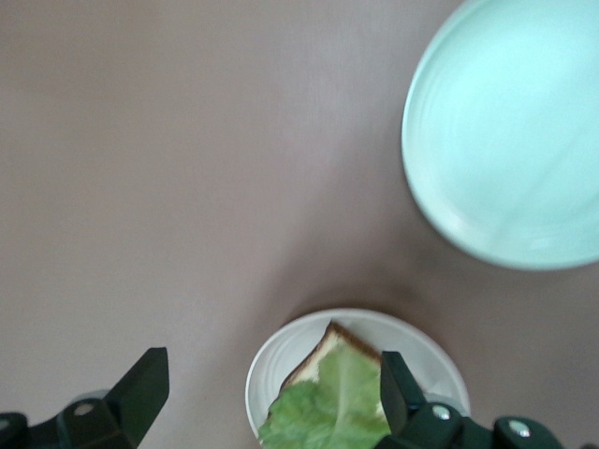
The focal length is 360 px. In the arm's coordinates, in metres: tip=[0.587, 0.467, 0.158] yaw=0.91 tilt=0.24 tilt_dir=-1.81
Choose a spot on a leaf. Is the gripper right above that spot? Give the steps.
Leaf: pixel (328, 413)
Where the gripper would land: (328, 254)
Offset right in the picture ~ 0.006 m
Offset up in the picture ~ -0.130 m
Picture right, in the arm's axes = (cos(yaw), sin(yaw)) = (cos(0.91), sin(0.91)) = (0.614, 0.790)
Picture up, in the arm's axes = (-sin(yaw), cos(yaw)) = (-0.790, 0.614)
Move = offset right * picture right + offset up * picture up = 0.006 * (0.614, 0.790) + (-0.130) * (-0.790, 0.614) = (0.106, -0.075) m
Goal = tip + move = (0.587, 0.467) + (0.106, -0.075) = (0.693, 0.392) m
Distance to move = sqrt(0.106**2 + (-0.075)**2) = 0.130 m
Lined up (within 0.02 m)? 0.130 >= 0.02, so no
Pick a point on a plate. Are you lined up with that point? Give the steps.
Plate: pixel (384, 331)
Where the gripper would land: (328, 254)
Offset right in the picture ~ 0.051 m
Offset up in the picture ~ -0.068 m
Picture right, in the arm's axes = (cos(yaw), sin(yaw)) = (cos(0.91), sin(0.91)) = (0.614, 0.790)
Picture up, in the arm's axes = (-sin(yaw), cos(yaw)) = (-0.790, 0.614)
Move = offset right * picture right + offset up * picture up = 0.051 * (0.614, 0.790) + (-0.068) * (-0.790, 0.614) = (0.085, -0.001) m
Goal = tip + move = (0.587, 0.467) + (0.085, -0.001) = (0.672, 0.466) m
Distance to move = sqrt(0.085**2 + (-0.001)**2) = 0.085 m
Lined up (within 0.02 m)? 0.085 >= 0.02, so no
